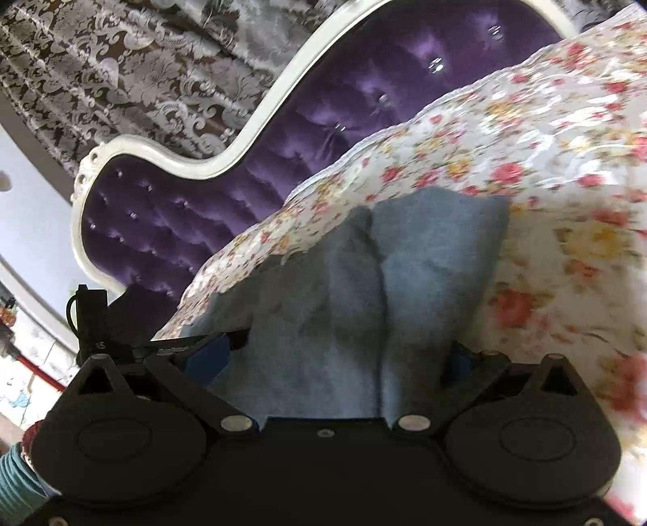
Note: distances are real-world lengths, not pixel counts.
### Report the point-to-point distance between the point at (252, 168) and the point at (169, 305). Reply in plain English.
I'd say 19.2 in.

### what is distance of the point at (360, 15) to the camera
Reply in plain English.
Close to 12.4 in.

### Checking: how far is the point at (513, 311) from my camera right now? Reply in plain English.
4.6 in from the camera.

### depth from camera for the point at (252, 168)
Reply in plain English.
22.4 in.

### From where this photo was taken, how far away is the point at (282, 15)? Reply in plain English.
It's 13.5 in away.

